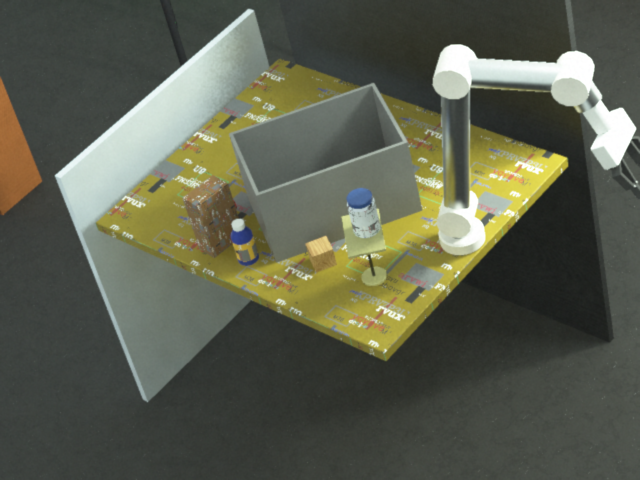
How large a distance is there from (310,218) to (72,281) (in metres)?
1.469

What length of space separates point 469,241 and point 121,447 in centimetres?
132.3

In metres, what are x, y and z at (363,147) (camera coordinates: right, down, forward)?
(0.110, -0.234, 4.542)

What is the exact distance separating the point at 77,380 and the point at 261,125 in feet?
3.981

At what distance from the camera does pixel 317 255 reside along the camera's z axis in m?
4.269

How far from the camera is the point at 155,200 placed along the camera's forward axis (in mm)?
4621

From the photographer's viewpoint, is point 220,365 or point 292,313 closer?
point 292,313

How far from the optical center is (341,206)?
4306mm

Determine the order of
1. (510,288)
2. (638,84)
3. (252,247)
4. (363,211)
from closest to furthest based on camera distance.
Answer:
(363,211), (252,247), (510,288), (638,84)

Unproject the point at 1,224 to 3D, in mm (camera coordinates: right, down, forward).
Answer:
(-1033, -50, 5830)

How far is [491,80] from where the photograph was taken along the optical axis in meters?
3.898

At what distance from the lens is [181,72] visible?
4.776 metres

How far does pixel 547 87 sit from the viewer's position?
3901 mm

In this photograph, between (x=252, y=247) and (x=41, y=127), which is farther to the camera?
(x=41, y=127)

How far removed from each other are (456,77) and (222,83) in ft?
3.876

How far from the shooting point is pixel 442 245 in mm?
4260

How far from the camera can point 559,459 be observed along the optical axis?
4.663 meters
